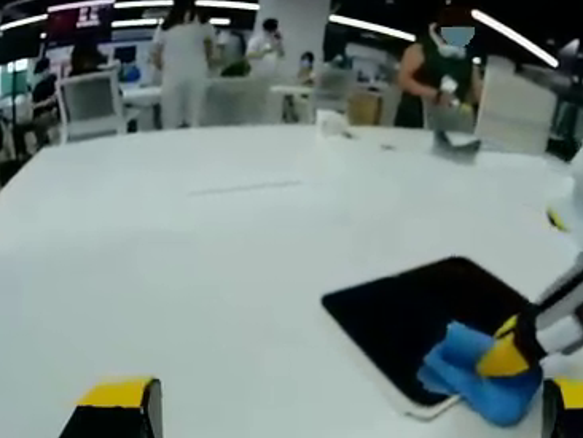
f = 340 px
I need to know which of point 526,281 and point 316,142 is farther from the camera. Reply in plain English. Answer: Point 316,142 is further.
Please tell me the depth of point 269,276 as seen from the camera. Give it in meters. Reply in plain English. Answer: Point 269,276 sits about 0.366 m away.
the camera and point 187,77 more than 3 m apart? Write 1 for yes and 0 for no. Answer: 0
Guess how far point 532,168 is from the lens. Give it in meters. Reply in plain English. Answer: Somewhere near 1.111 m.
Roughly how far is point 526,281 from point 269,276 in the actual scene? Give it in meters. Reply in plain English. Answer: It's about 0.338 m.
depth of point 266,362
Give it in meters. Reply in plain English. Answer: It's 0.255 m away.
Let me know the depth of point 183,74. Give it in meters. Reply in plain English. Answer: Roughly 2.134 m.
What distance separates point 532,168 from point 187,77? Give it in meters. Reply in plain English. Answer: That's roughly 2.142 m.
